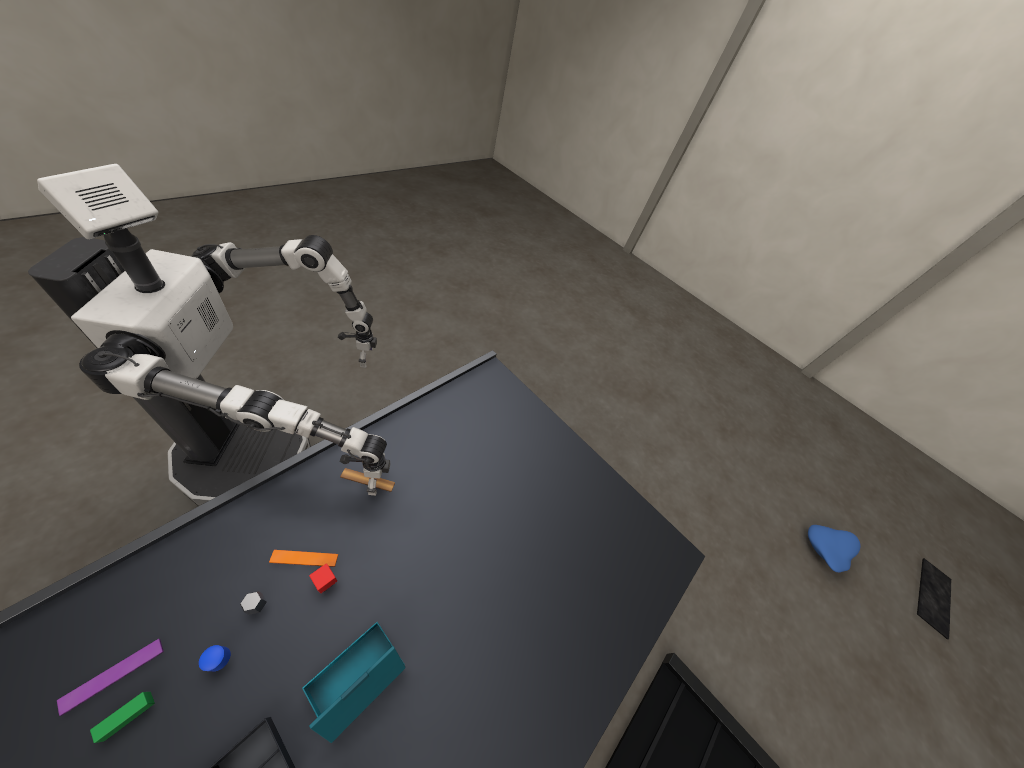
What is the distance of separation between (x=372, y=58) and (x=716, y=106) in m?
3.234

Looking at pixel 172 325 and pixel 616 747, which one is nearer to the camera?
pixel 172 325

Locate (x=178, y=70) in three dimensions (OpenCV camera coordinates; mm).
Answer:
(-2475, -2327, 2736)

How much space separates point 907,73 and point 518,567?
4.034 m

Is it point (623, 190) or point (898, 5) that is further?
point (623, 190)

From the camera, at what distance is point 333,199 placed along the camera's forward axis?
12.273ft

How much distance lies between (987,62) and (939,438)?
9.070 feet

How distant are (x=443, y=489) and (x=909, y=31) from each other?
13.464 feet

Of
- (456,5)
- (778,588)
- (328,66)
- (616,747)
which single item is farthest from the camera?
(456,5)

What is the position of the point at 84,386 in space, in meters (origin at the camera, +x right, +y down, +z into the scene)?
(-2.367, 0.014, 2.041)

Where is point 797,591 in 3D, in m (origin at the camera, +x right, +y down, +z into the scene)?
(1.735, 1.261, 2.240)

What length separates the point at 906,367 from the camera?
3179mm

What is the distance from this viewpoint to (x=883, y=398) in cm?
338.3

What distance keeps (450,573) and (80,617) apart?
90.6 cm

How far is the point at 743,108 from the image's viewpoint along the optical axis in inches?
125.28

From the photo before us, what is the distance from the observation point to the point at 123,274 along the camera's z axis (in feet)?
3.526

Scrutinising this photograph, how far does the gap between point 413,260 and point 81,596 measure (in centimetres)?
300.2

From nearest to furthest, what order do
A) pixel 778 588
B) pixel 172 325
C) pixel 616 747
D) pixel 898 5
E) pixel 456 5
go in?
pixel 172 325, pixel 616 747, pixel 778 588, pixel 898 5, pixel 456 5

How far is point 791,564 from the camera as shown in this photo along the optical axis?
234.4 centimetres

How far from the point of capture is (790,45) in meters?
2.833

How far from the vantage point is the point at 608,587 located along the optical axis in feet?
4.052

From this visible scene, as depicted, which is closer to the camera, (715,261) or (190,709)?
(190,709)

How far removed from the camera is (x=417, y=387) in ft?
8.334
